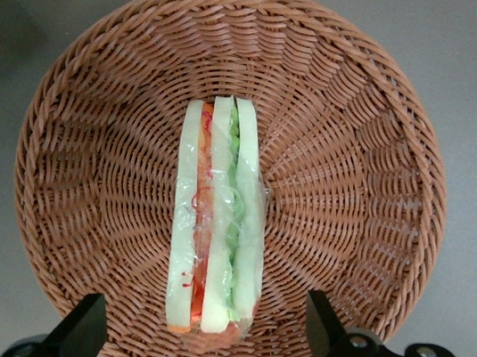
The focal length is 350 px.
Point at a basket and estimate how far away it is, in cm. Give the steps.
Pixel: (352, 163)
Edges: (15, 186), (444, 186)
Size in pixels = 444 - 15 = 429 px
Actual size ≈ 28.9 cm
Depth = focal length * actual size / size in pixels = 350 * 28.9 / 429 = 23.6 cm
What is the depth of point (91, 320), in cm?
13.1
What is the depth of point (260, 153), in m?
0.259
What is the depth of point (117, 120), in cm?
26.7
